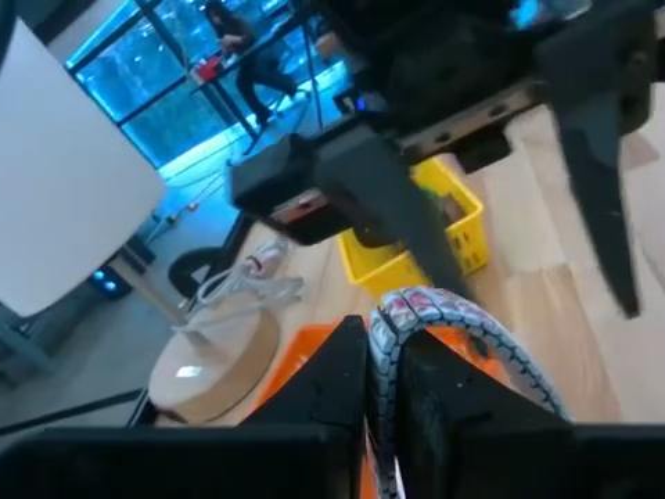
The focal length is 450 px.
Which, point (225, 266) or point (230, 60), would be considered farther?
point (230, 60)

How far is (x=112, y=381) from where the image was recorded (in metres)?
2.65

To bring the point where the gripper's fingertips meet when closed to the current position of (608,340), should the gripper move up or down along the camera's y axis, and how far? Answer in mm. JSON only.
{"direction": "down", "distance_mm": 33}

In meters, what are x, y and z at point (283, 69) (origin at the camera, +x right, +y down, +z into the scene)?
(-0.489, -1.784, 4.474)

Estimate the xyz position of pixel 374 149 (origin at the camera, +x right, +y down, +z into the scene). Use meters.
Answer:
(0.014, -0.033, 0.147)

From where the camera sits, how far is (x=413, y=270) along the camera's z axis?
0.35 m

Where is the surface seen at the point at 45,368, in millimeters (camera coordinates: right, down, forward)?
(-2146, 885, 3323)

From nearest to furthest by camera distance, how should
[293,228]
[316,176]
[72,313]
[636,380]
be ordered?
[316,176], [293,228], [636,380], [72,313]

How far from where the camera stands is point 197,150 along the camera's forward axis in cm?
464.5

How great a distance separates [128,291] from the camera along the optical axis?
3.66 metres

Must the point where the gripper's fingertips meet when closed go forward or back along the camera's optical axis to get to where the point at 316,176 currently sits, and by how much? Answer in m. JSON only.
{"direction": "forward", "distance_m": 0.046}

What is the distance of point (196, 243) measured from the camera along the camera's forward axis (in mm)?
3440

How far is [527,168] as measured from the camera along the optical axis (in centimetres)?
42.5

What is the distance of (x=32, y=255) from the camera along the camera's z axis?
31.0 centimetres

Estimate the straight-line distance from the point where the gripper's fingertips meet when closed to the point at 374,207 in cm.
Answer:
5.3

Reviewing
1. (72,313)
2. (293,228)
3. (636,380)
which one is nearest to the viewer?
(293,228)

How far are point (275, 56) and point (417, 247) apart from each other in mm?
4697

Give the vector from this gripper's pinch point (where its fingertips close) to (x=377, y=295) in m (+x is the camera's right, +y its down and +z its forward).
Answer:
(0.025, 0.017, 0.249)

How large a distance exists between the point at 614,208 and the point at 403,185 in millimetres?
60

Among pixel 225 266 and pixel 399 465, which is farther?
pixel 225 266

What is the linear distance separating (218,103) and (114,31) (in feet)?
3.57

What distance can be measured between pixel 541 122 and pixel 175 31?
14.752ft

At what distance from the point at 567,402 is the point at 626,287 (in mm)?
159

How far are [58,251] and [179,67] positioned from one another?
14.986 feet

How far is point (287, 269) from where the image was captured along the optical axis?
541mm

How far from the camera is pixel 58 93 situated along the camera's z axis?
32.3 centimetres

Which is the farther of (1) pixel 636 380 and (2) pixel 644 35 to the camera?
(1) pixel 636 380
